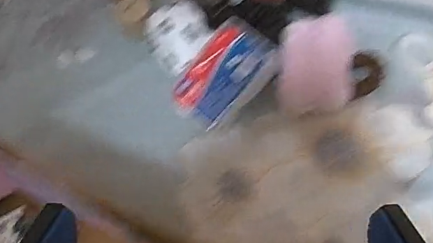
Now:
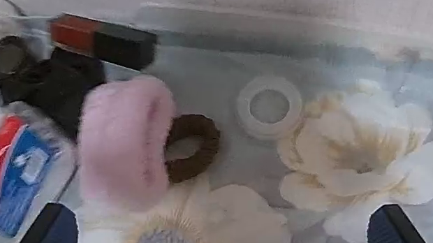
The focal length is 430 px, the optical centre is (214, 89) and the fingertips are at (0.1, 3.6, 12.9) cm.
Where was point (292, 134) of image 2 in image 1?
out of view
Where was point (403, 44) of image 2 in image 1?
out of view
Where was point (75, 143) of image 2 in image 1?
[278, 56]
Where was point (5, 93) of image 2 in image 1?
[211, 17]
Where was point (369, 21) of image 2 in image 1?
out of view
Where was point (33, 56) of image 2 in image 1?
out of view
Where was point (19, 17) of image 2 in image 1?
out of view
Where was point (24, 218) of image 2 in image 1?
[223, 110]
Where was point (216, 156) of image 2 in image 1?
[380, 84]
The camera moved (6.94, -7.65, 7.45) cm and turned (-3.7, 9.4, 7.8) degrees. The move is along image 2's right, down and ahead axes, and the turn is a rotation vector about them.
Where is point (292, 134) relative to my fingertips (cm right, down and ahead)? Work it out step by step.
In image 1: out of view, so can't triangulate
Estimated depth ≈ 24.5 cm
Right of the camera = (x - centre x) * depth / focal length = (292 - 214) * 24.5 / 430 = 4.4 cm
Down from the camera = (y - centre y) * depth / focal length = (134 - 89) * 24.5 / 430 = 2.6 cm
From the fingertips = (right, down, depth) - fingertips = (4.4, 2.6, 24.5) - (0.1, 3.6, 12.9) = (4.3, -1.0, 11.6) cm
Is that point where the fingertips would close? no
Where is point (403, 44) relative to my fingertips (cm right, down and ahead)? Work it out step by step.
In image 1: out of view, so can't triangulate
Estimated depth ≈ 23.6 cm
Right of the camera ≈ 11.2 cm
Down from the camera ≈ -2.7 cm
From the fingertips = (right, down, depth) - fingertips = (11.2, -2.7, 23.6) - (0.1, 3.6, 12.9) = (11.1, -6.3, 10.7) cm
Is that point where the fingertips would close? no
